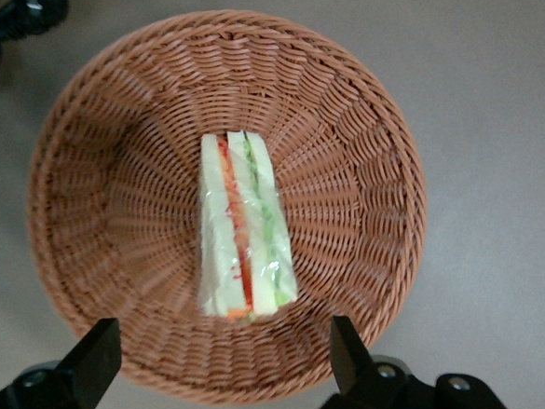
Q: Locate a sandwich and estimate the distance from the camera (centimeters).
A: 241,226, 23.2 centimeters
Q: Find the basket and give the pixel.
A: 84,161
